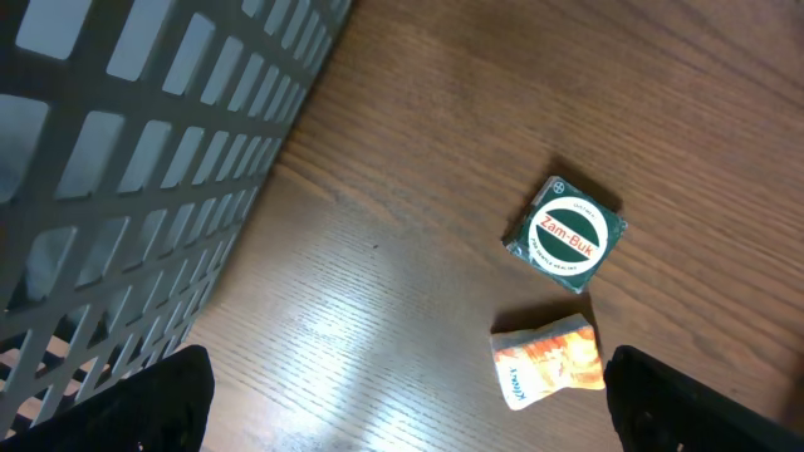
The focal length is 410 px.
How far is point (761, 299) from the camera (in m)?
0.307
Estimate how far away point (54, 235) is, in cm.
11.8
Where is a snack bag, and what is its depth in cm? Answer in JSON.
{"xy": [545, 357], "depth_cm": 28.9}
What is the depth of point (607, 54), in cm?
29.6
